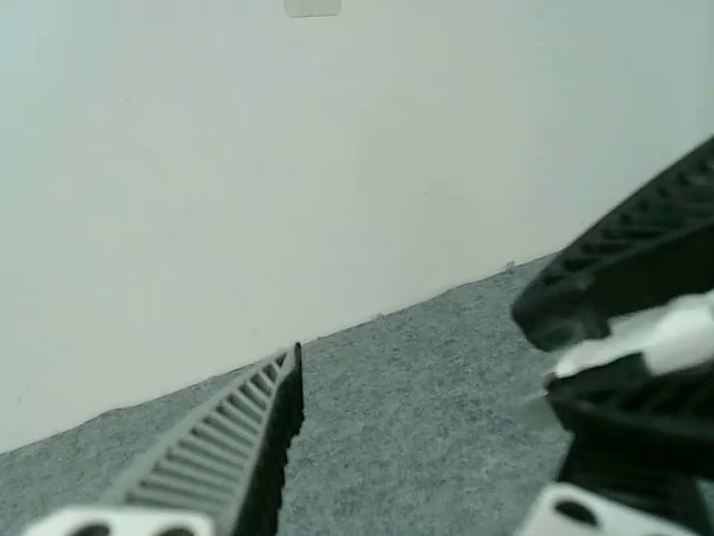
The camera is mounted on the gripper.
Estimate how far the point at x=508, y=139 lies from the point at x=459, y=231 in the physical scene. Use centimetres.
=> 11.6 cm
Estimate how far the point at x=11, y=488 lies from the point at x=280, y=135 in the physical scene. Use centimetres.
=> 39.4 cm
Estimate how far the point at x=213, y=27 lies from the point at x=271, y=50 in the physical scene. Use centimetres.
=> 5.2 cm
